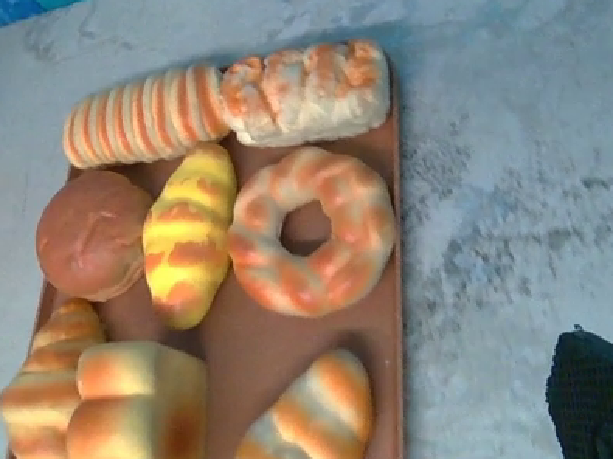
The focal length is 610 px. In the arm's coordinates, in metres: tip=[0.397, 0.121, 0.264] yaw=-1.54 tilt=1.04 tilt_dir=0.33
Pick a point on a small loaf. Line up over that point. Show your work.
Small loaf: pixel (298, 458)
Where the gripper would land: (489, 443)
Error right in the image: about -0.086 m
Error up in the image: about -0.006 m
Image right, in the arm's axes = (cos(yaw), sin(yaw)) = (cos(-1.54), sin(-1.54)) = (0.031, -1.000)
Image up, in the arm's axes = (-sin(yaw), cos(yaw)) = (1.000, 0.031)
Move = error right * image right + error up * image up = -0.086 * (0.031, -1.000) + (-0.006) * (1.000, 0.031) = (-0.009, 0.086) m
Goal = tip + move = (0.397, 0.121) + (-0.009, 0.086) = (0.388, 0.207) m
Length of the move = sqrt((-0.009)^2 + 0.086^2) = 0.086 m
Lined up before moving (within 0.02 m)? 0.086 >= 0.02, so no
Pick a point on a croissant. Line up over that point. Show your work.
Croissant: pixel (39, 402)
Where the gripper would land: (489, 443)
Error right in the image: about -0.250 m
Error up in the image: about 0.025 m
Image right, in the arm's axes = (cos(yaw), sin(yaw)) = (cos(-1.54), sin(-1.54)) = (0.031, -1.000)
Image up, in the arm's axes = (-sin(yaw), cos(yaw)) = (1.000, 0.031)
Move = error right * image right + error up * image up = -0.250 * (0.031, -1.000) + 0.025 * (1.000, 0.031) = (0.017, 0.251) m
Goal = tip + move = (0.397, 0.121) + (0.017, 0.251) = (0.414, 0.372) m
Length of the move = sqrt(0.017^2 + 0.251^2) = 0.252 m
Lined up before moving (within 0.02 m)? 0.252 >= 0.02, so no
